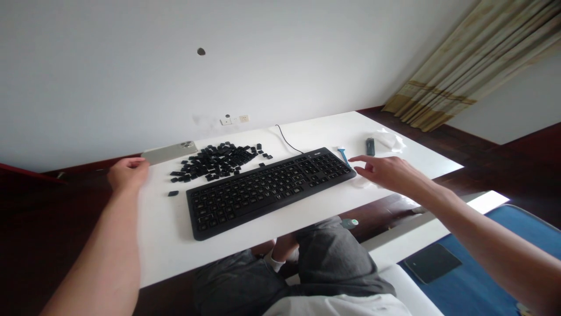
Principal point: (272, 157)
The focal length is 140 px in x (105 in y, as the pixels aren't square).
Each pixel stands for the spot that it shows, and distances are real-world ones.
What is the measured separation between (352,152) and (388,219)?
925mm

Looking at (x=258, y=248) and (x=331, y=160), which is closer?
(x=331, y=160)

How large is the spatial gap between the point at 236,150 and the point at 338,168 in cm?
32.3

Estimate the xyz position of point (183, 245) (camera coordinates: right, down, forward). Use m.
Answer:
(-0.171, 0.223, 0.260)

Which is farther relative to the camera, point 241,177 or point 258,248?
point 258,248

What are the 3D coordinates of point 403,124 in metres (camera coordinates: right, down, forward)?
(1.740, -0.583, 1.806)

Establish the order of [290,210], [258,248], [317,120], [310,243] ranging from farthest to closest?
1. [258,248]
2. [317,120]
3. [310,243]
4. [290,210]

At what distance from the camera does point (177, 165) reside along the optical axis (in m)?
0.41

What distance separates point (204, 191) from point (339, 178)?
35.1 cm

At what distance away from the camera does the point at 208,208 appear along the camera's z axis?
1.007 ft

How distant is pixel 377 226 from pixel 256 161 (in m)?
1.07

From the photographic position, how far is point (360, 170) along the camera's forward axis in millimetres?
333

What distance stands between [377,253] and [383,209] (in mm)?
655

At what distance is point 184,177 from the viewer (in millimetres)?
380

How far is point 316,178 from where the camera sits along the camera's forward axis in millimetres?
361

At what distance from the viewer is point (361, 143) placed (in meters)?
0.48

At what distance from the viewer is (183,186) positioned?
0.36 m

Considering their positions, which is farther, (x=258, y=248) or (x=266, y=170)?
(x=258, y=248)

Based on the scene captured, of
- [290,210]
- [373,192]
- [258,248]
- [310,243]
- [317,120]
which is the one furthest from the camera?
[258,248]

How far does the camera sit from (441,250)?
19.12 inches

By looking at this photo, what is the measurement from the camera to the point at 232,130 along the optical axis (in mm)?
1309

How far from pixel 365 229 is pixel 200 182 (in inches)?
43.56

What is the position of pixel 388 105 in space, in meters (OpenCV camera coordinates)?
(1.567, -0.931, 1.842)
